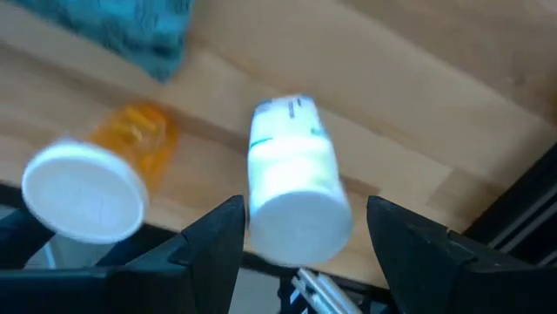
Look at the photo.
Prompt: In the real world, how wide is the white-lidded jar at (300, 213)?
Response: 3.6 centimetres.

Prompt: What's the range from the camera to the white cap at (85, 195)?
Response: 11.3 centimetres.

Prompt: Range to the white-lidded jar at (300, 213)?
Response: 10.2 centimetres.

